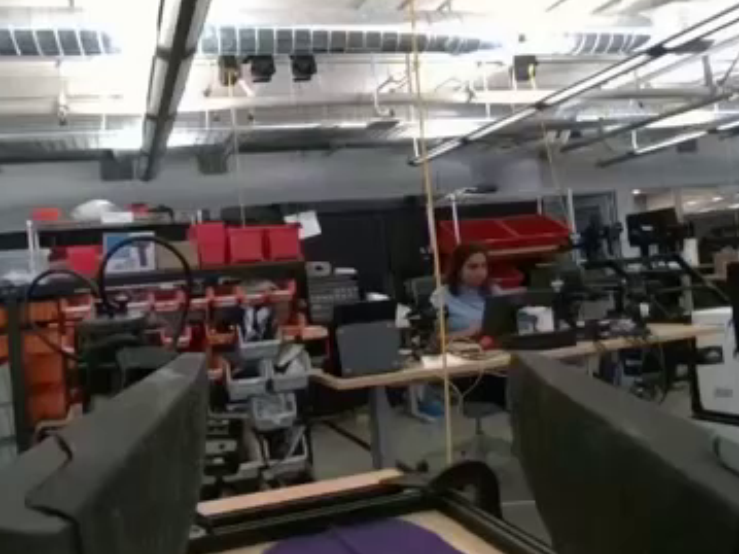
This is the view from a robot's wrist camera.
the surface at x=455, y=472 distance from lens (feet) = 3
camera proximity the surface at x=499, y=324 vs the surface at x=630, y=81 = surface at x=499, y=324
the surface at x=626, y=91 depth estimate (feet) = 18
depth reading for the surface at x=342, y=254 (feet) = 16
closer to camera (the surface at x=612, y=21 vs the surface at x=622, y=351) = surface at x=622, y=351
